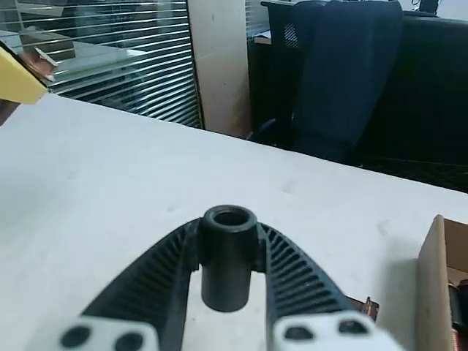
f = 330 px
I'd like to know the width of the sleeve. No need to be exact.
2 cm
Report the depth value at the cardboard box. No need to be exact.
21 cm
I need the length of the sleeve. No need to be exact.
4 cm
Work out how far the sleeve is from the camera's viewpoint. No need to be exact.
12 cm
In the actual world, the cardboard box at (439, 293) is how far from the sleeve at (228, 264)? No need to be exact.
17 cm
